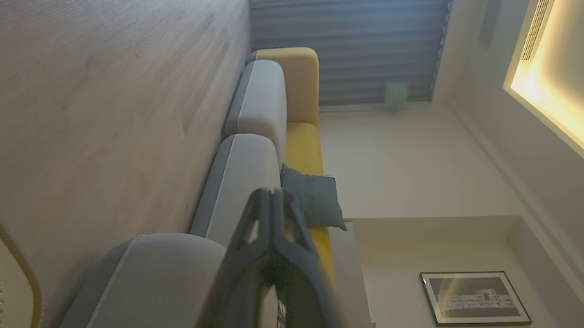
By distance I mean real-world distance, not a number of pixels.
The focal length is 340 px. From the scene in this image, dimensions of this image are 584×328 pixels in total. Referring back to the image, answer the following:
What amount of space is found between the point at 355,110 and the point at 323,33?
90.1cm

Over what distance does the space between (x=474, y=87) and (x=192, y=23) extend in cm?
287.9

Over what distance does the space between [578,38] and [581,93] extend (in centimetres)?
39.5

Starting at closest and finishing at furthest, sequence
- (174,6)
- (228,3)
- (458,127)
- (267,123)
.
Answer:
1. (174,6)
2. (267,123)
3. (228,3)
4. (458,127)

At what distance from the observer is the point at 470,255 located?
2.602 meters

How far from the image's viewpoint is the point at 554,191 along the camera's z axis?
8.077ft

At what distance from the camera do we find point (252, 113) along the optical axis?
2.000 m

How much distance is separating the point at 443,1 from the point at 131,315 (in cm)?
360.6

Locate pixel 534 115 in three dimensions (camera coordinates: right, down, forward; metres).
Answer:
(1.807, -0.366, 2.549)

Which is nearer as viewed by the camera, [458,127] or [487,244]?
[487,244]

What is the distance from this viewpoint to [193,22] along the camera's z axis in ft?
5.013

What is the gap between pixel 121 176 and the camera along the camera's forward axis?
0.913 meters

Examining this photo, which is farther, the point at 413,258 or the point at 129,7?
the point at 413,258

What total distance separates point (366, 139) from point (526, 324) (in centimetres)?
184.8

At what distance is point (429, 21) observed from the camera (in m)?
3.300

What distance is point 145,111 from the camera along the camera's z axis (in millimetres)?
1052

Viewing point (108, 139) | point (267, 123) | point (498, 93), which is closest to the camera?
point (108, 139)

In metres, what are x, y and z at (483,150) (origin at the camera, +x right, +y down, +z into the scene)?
(1.741, -0.125, 3.141)

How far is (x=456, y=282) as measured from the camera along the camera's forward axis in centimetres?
243.6

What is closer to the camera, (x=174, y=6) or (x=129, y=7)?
(x=129, y=7)

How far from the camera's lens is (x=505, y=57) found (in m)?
2.890

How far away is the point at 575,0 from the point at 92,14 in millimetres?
3049

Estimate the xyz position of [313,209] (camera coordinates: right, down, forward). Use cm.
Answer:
(12.4, 26.9, 202.2)
